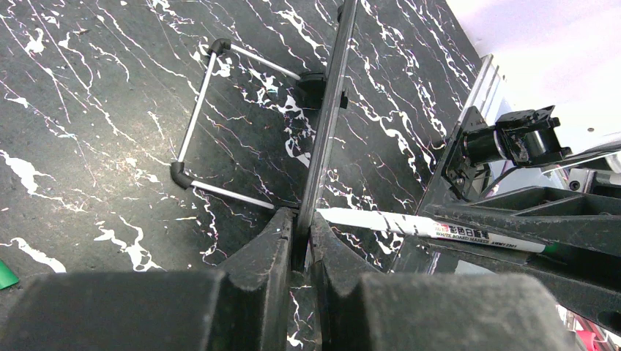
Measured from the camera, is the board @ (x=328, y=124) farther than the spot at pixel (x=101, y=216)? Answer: no
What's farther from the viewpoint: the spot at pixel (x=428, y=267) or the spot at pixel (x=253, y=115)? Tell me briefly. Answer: That's the spot at pixel (x=428, y=267).
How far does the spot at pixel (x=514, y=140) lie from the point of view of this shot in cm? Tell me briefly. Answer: Looks like 48.5 cm.
